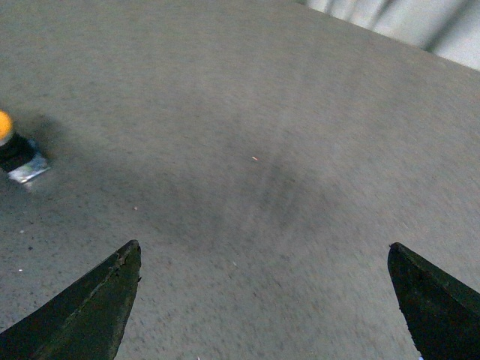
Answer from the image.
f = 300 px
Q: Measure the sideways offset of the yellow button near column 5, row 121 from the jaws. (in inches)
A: 8.2in left
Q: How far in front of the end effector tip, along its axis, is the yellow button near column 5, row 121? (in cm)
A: Around 16.9cm
